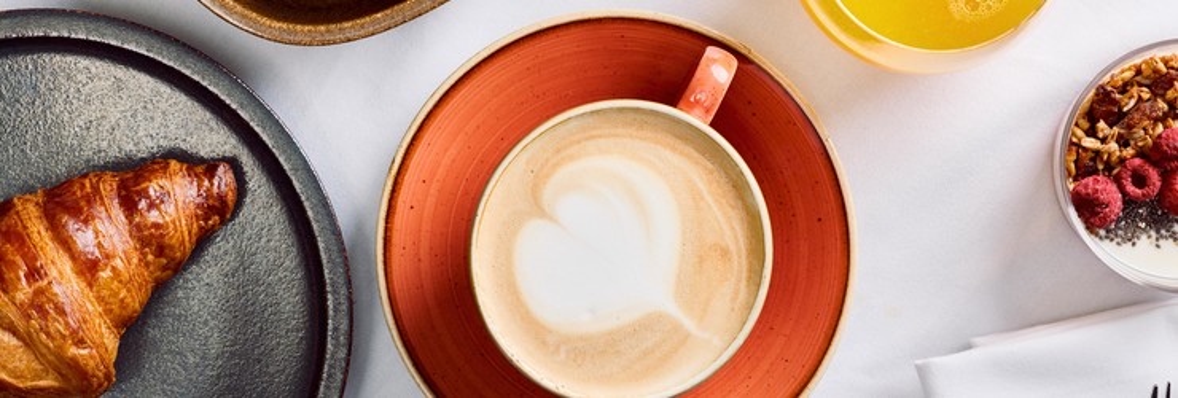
> Say how far the orange cup handle located at <709, 85> is from the spot at pixel <543, 48>. In mm, please. Just the number.
57
> how far is it the spot at pixel <1011, 11> to the spot at pixel <183, 19>
In mm, please. Just the number.
285
> Could you check if the orange cup handle is closer to the camera than 950 millimetres?
Yes
> What's the distance from my viewpoint to the spot at pixel <115, 140> (mm)? Just the number.
650
